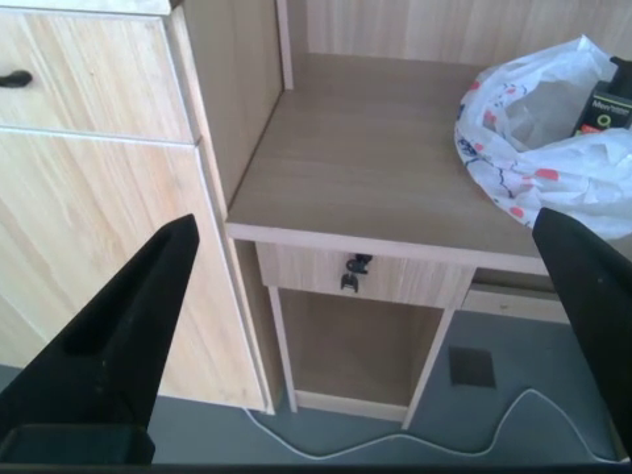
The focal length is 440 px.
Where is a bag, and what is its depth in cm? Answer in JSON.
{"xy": [591, 177], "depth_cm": 47.6}
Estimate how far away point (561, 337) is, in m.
1.16
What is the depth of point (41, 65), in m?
0.41
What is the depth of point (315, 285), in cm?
61.0
